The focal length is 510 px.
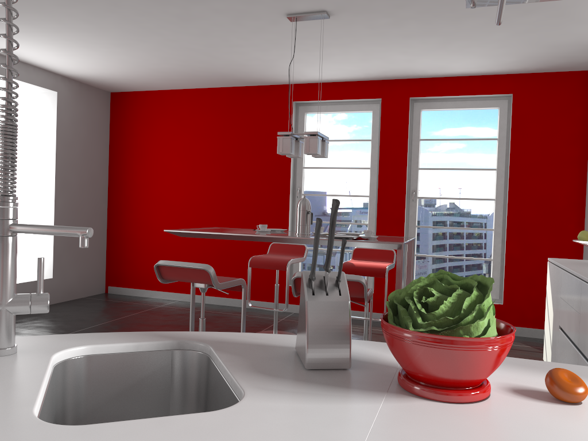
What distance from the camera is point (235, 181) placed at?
6025mm

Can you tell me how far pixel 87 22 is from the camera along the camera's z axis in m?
4.04

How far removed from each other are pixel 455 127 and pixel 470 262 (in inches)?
56.0

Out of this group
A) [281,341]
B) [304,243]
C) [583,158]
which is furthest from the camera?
[583,158]

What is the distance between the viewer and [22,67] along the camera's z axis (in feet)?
17.3

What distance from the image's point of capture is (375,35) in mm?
4087

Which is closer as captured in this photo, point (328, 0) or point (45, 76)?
point (328, 0)

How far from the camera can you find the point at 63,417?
41.1 inches

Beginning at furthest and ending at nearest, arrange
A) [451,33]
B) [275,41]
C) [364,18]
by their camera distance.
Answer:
[275,41] → [451,33] → [364,18]

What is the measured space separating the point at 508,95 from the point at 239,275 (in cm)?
351

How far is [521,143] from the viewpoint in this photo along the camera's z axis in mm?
5035

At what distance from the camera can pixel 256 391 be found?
0.85 meters

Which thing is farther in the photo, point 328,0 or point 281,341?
point 328,0

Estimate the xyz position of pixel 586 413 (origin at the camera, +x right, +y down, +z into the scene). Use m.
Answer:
(0.46, 0.31, 0.81)

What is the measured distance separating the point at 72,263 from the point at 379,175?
374 cm

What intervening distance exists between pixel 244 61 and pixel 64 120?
2.37 meters

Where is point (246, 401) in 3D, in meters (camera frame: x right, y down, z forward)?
(-0.08, 0.29, 0.81)

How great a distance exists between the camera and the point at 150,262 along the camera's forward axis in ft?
21.0

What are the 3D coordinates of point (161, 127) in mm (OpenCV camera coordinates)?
(-1656, -1155, 6342)

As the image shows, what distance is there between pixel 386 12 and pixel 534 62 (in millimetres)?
1874

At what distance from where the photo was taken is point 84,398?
1081 millimetres

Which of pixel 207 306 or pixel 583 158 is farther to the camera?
pixel 207 306

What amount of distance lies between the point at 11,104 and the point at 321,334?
755mm
